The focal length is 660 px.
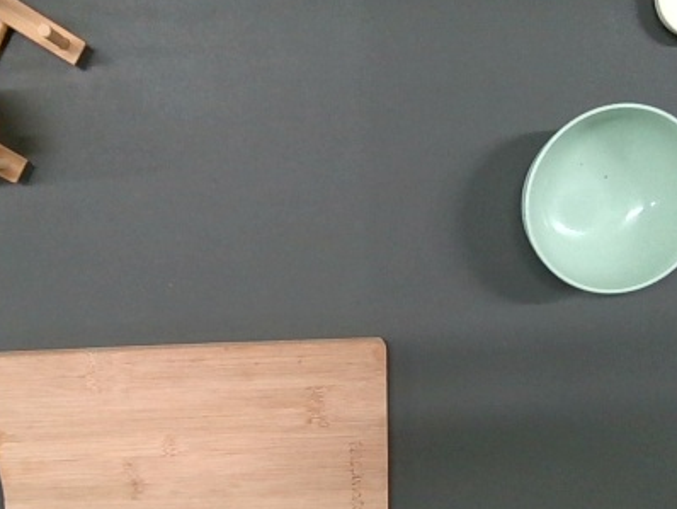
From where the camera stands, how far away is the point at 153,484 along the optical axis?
53.1cm

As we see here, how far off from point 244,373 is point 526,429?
0.245 meters

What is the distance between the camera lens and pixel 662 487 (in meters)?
0.579

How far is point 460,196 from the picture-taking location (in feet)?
1.765

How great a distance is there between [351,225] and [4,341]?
30.0 centimetres

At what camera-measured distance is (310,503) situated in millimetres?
542

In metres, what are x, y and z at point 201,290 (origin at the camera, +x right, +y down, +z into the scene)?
(-0.112, 0.029, 0.529)

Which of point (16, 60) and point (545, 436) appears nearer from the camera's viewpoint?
point (16, 60)

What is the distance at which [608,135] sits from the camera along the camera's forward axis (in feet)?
1.707

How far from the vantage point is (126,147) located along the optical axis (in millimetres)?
512

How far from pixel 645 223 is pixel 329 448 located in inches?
12.00

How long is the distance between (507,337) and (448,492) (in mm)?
144

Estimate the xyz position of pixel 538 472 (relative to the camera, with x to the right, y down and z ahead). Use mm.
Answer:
(172, 189, 568)

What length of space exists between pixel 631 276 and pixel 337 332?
8.99 inches

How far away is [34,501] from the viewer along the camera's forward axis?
0.526 metres

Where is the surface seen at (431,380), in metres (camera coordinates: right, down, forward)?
(0.077, 0.106, 0.552)

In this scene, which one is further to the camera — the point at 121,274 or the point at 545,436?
the point at 545,436

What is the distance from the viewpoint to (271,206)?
1.728 feet

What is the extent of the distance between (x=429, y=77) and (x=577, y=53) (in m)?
0.115

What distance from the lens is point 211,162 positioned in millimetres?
519
